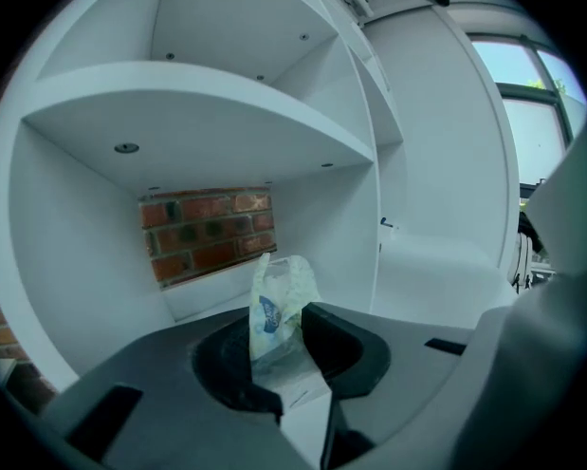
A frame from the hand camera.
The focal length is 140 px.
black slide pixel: not in view
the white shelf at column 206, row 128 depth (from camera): 5.9 centimetres
